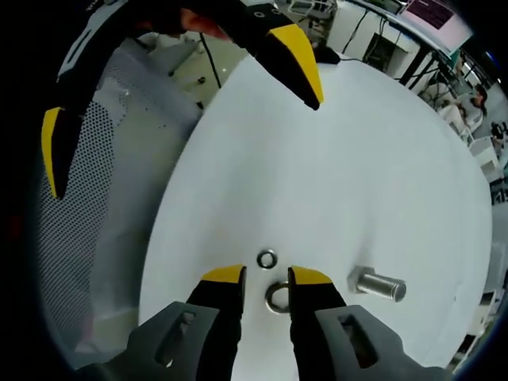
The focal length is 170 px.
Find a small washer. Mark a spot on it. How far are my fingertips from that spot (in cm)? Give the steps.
Where the fingertips would meet: at (265, 271), depth ≈ 12.5 cm
Small washer: at (267, 253), depth ≈ 15.3 cm
Forward = object depth - fingertip depth = 15.3 - 12.5 = 2.8 cm
Right of the fingertips ≈ 0.3 cm
Down from the fingertips ≈ -0.6 cm
Straight-line distance = √(forward² + right² + down²) = √(2.8² + 0.3² + (-0.6)²) = 2.9 cm
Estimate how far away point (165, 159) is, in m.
0.174
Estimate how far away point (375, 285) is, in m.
0.105
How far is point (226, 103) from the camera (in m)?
0.202
